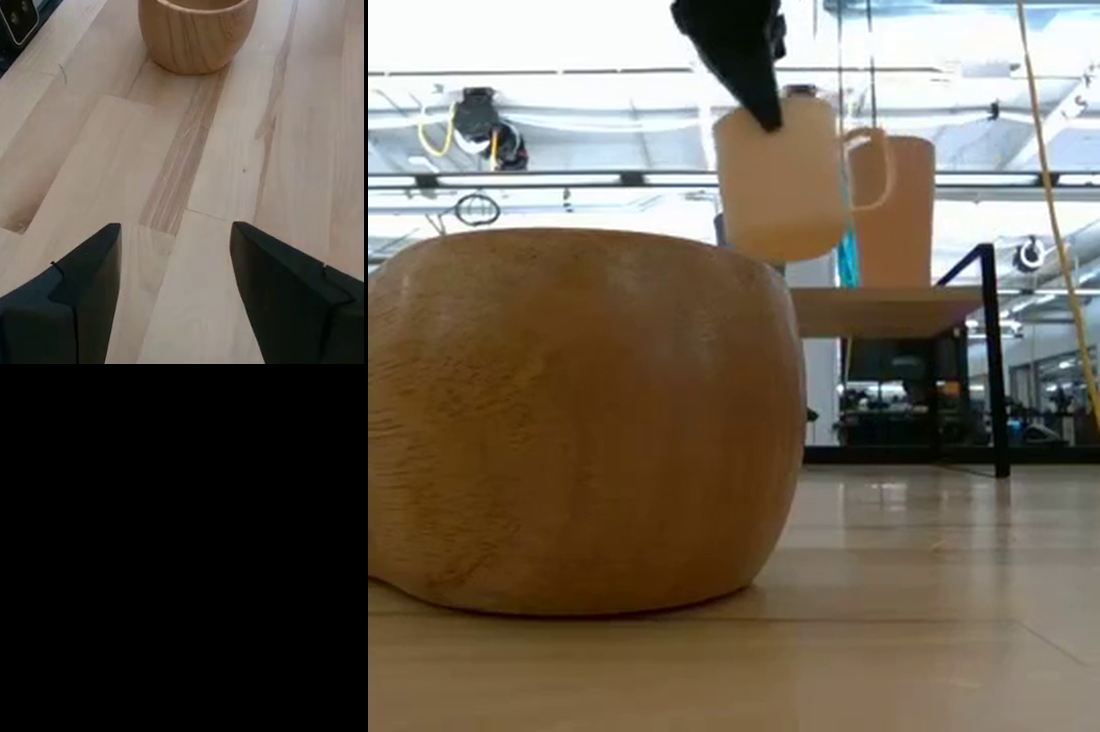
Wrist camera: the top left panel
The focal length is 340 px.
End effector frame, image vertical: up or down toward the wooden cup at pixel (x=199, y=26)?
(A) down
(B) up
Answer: B
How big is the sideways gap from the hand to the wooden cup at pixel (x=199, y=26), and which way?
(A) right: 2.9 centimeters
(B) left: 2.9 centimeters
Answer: A
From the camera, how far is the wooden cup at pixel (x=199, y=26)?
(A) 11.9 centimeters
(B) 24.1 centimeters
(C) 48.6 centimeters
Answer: B
